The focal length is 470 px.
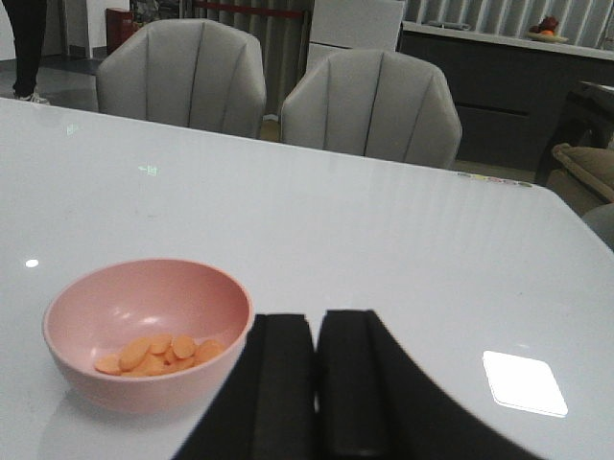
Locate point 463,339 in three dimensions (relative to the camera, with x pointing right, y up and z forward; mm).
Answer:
(146, -110, 434)

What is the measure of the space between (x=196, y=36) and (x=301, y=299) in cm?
111.9

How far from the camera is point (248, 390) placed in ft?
0.291

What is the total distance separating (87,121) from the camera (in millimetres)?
897

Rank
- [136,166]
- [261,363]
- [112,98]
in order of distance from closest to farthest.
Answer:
[261,363]
[136,166]
[112,98]

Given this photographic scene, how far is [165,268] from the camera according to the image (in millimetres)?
386

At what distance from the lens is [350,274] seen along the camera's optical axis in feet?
1.684

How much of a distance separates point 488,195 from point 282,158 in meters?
0.358

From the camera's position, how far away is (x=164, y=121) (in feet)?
4.547

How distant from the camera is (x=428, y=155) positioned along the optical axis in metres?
1.220

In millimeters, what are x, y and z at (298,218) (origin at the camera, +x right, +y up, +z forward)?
(-7, 1, 626)

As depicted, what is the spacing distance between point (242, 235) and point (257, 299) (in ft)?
0.431

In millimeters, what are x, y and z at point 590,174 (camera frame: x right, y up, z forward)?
(822, 127, 1370)

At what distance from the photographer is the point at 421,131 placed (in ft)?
4.059

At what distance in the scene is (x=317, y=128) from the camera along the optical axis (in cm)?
127.4

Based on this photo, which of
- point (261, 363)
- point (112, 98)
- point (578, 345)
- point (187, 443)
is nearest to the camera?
point (187, 443)

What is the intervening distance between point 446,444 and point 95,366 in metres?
0.322

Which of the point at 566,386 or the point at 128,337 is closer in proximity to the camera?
the point at 128,337

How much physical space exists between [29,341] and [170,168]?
1.335 feet

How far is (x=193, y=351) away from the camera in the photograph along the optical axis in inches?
13.86

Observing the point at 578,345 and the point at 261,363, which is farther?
the point at 578,345

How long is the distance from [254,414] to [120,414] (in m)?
0.275

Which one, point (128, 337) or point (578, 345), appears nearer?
point (128, 337)
